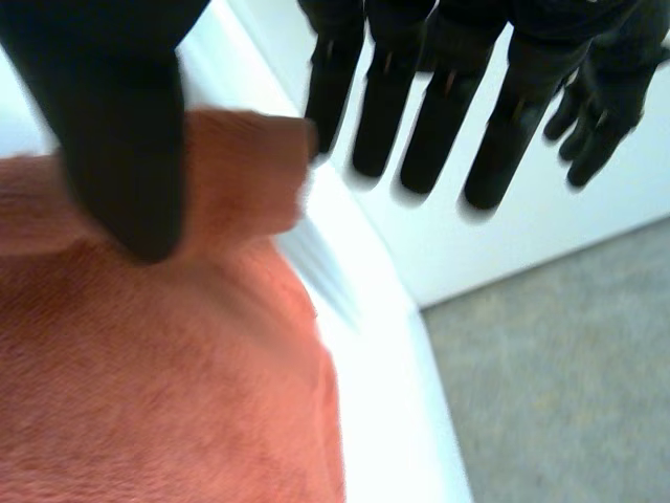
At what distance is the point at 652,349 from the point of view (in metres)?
0.62

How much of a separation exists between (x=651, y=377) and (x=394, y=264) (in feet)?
1.38

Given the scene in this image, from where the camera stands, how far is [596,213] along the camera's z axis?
2.386 ft

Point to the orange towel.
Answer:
(158,389)

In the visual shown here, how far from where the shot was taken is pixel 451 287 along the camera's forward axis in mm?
826

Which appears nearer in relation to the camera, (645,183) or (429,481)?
(429,481)

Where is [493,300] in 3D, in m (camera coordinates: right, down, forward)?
(0.320, 0.103, 0.811)

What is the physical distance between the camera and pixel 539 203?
27.66 inches

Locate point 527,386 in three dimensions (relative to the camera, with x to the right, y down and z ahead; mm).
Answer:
(323, 227, 675)

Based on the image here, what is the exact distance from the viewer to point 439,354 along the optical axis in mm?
788

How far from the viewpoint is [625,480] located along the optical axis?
53.7cm

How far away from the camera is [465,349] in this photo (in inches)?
30.34

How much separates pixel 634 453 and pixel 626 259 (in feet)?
1.10

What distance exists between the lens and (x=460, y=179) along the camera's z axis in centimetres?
66.2

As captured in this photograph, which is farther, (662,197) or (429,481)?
(662,197)

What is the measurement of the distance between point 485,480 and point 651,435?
232 millimetres
